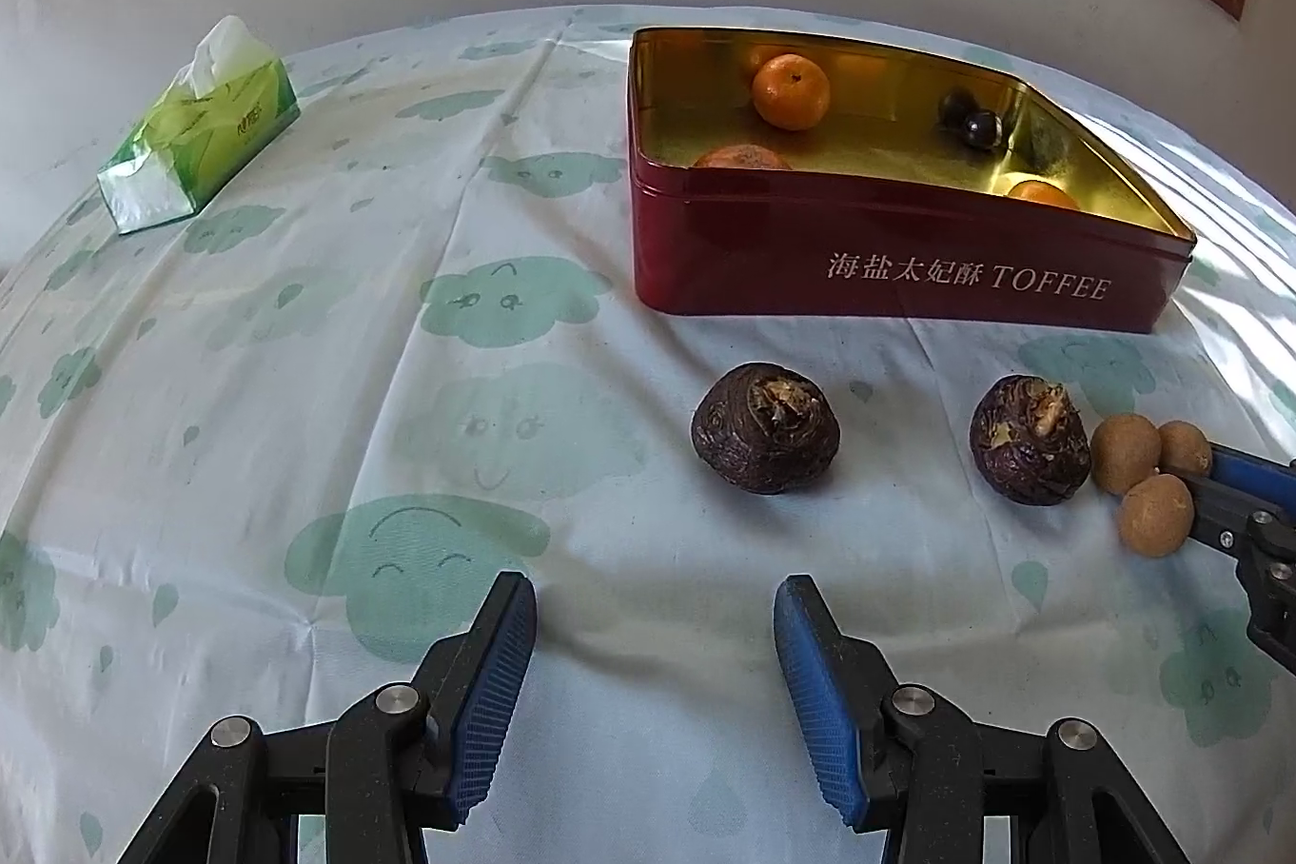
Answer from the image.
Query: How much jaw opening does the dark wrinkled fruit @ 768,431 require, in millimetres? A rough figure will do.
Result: ~34 mm.
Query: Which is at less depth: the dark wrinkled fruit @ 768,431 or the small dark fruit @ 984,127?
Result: The dark wrinkled fruit.
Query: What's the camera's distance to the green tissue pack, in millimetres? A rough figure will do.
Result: ~258 mm.
